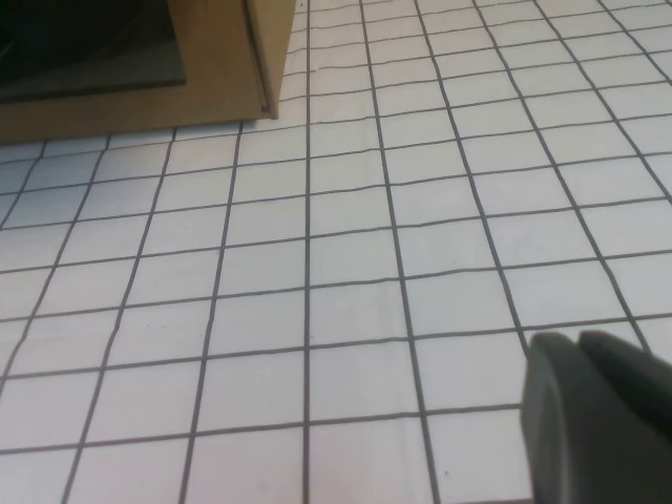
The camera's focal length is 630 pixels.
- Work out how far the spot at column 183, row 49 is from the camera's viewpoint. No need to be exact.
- 16 inches.
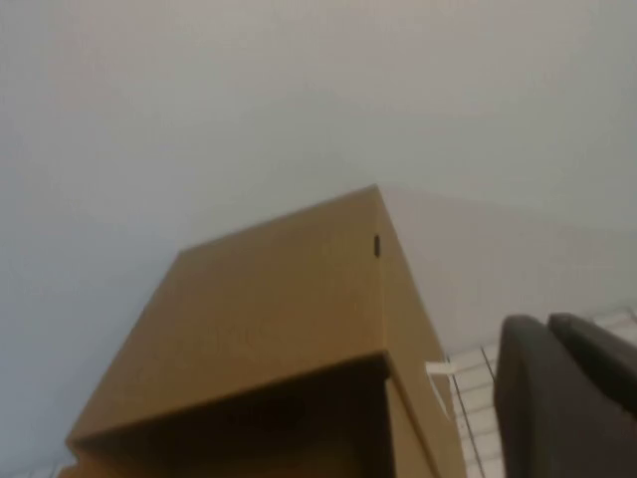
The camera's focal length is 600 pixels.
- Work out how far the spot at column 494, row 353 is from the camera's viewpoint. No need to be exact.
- 32 inches.
